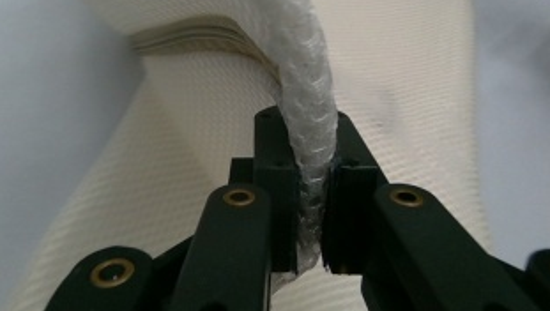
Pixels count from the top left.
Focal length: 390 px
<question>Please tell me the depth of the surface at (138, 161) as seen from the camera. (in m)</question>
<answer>0.187 meters</answer>
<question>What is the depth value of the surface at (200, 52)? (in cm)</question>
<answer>18.9 centimeters</answer>
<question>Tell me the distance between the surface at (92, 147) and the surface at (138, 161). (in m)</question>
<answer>0.024 meters</answer>
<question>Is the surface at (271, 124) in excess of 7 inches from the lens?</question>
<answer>no</answer>
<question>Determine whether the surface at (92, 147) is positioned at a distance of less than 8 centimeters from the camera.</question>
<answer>no</answer>
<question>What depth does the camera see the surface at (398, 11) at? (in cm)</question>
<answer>30.1 centimeters</answer>
